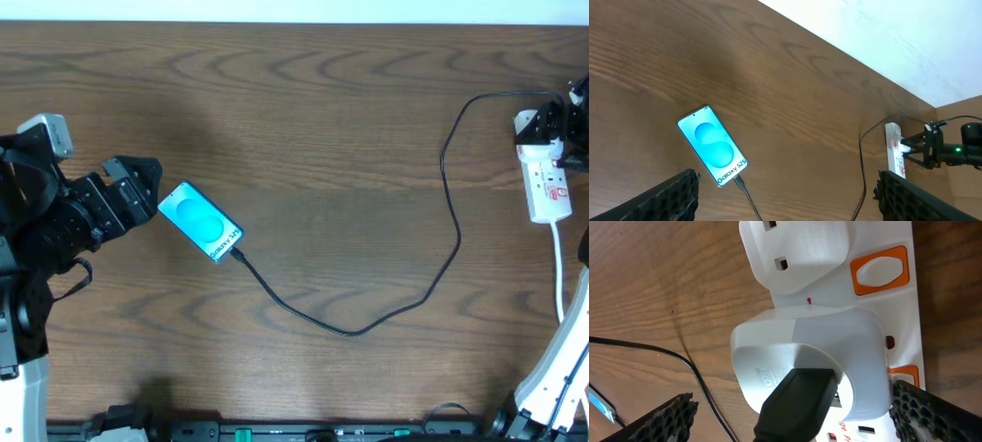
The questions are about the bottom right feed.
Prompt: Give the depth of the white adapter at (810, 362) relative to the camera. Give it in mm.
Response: 69 mm

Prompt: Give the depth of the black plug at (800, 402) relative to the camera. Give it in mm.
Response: 54 mm

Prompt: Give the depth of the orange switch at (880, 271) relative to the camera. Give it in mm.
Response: 80 mm

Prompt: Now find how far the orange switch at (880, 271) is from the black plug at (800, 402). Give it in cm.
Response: 6.1 cm

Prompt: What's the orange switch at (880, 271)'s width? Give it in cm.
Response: 1.5 cm

